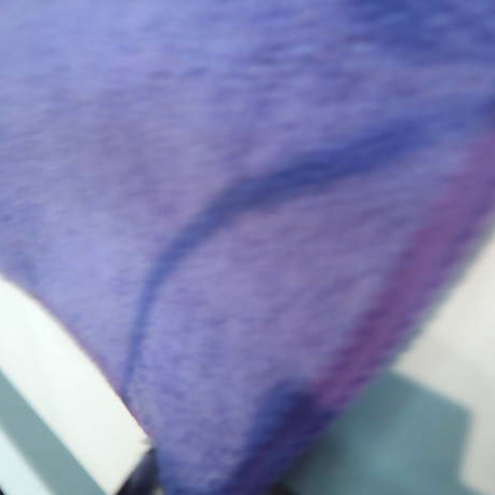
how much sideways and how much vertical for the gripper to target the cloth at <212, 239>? Right 0.5 cm; up 4.4 cm.
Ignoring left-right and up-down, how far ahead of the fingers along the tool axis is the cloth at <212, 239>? 0.5 cm.
